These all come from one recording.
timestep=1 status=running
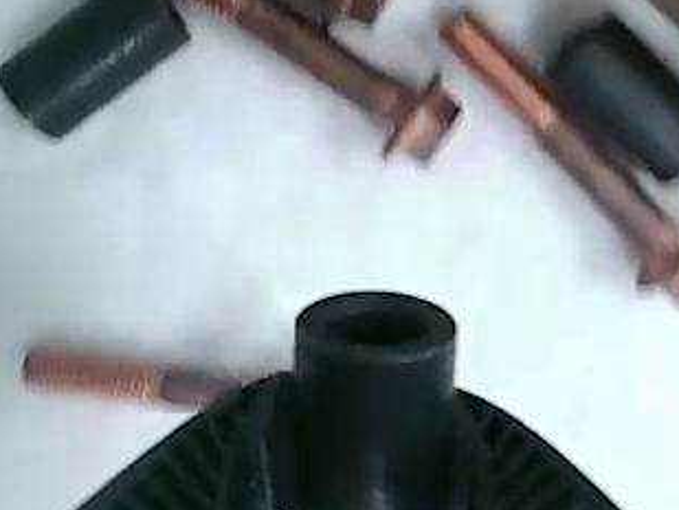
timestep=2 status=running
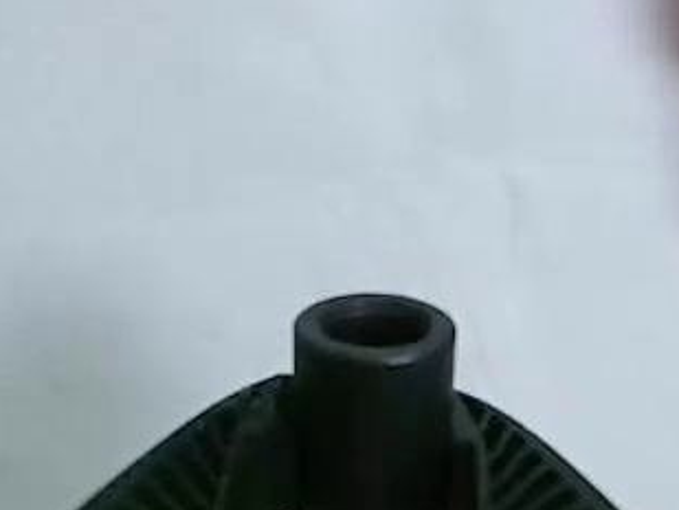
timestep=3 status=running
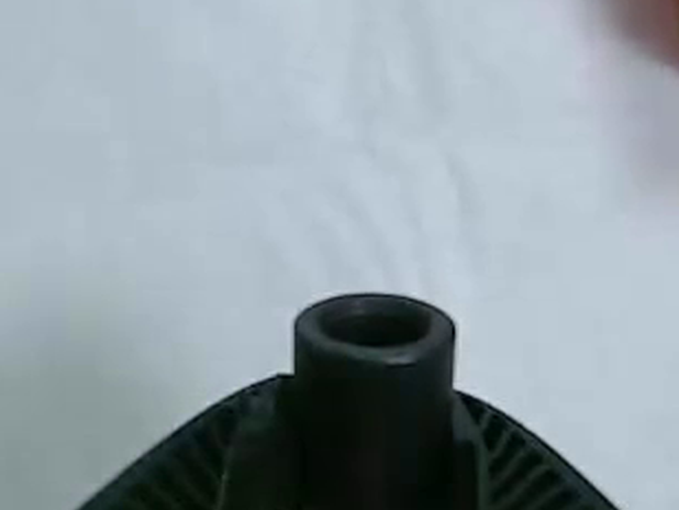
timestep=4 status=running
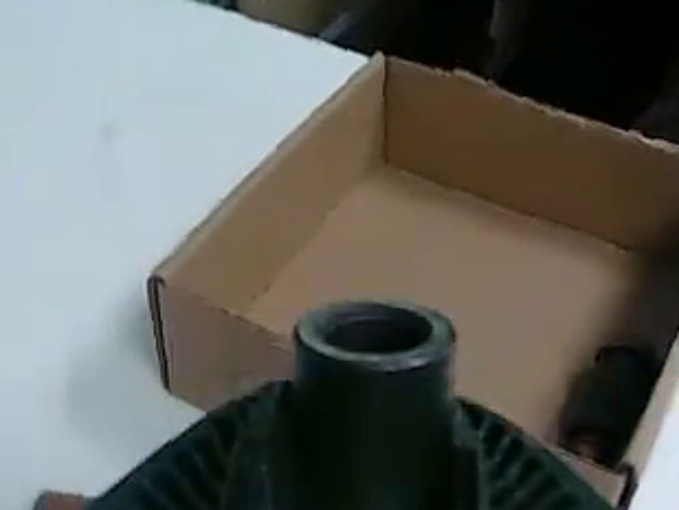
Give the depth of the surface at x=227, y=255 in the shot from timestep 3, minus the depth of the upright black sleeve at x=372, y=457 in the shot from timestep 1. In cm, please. 8.3
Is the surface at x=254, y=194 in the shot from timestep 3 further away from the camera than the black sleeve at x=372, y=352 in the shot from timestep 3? yes
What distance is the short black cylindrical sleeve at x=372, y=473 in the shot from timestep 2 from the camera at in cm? 12.4
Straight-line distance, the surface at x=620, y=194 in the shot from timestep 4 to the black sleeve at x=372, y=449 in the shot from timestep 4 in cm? 27.8
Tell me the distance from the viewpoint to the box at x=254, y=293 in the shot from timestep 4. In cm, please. 35.9
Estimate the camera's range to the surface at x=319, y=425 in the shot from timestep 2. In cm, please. 12.4
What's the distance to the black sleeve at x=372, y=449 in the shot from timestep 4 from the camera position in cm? 12.3
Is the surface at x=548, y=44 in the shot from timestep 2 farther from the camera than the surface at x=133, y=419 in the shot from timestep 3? yes
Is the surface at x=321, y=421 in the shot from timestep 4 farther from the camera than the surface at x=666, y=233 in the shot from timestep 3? no
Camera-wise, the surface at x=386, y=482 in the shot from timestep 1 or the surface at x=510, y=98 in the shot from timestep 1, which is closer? surface at x=386, y=482 in the shot from timestep 1
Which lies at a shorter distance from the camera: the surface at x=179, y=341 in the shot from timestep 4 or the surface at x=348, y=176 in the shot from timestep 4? surface at x=179, y=341 in the shot from timestep 4
